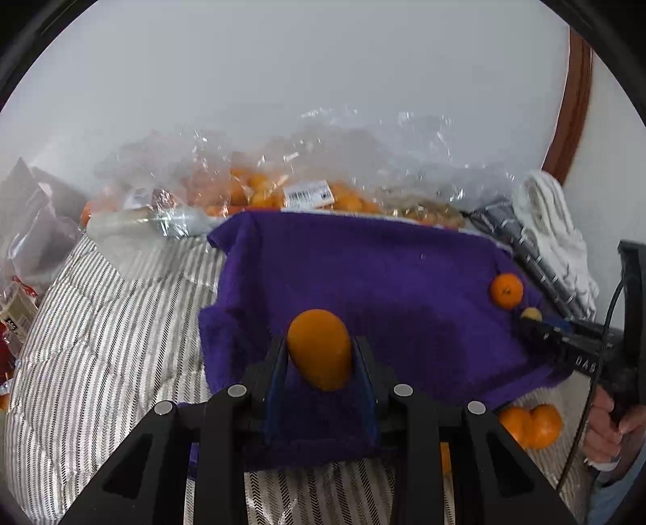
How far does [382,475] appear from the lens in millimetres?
111

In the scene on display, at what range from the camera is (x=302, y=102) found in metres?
0.283

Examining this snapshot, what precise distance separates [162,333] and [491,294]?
32.6 cm

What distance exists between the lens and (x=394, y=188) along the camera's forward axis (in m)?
0.317

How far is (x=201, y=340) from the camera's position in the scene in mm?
126

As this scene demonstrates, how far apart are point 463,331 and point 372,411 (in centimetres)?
17.5

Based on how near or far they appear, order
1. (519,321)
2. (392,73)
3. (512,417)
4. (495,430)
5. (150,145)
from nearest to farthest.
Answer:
(495,430), (512,417), (519,321), (150,145), (392,73)

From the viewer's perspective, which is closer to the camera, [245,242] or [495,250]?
[245,242]

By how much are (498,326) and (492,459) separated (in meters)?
0.216

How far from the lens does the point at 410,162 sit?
12.60 inches

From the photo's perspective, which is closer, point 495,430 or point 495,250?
point 495,430

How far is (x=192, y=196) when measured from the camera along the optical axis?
227 mm

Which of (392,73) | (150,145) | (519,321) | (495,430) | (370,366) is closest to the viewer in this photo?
(495,430)

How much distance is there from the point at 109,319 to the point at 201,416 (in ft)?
0.529

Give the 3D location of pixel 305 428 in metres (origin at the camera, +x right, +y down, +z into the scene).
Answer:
(-0.009, 0.087, 0.126)

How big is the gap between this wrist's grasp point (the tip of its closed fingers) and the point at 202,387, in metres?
0.083

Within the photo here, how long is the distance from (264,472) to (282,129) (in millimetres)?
372

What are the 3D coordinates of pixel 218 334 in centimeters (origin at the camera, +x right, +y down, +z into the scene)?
(-5.6, 3.0, 12.6)

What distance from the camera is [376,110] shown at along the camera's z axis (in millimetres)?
281

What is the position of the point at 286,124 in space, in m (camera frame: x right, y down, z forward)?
(-0.047, -0.216, 0.298)

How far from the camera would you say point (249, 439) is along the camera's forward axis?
64 millimetres

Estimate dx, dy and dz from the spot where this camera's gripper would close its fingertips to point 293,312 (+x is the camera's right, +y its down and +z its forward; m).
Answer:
(-0.020, -0.009, 0.058)

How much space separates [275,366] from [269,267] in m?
0.133

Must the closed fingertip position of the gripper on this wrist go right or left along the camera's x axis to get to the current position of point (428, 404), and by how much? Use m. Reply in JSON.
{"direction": "right", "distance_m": 0.035}

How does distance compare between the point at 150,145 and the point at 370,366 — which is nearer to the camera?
the point at 370,366

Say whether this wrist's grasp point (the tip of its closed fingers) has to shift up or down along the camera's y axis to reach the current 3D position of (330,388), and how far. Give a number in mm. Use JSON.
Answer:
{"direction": "down", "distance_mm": 19}

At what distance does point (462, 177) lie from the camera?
29.6cm
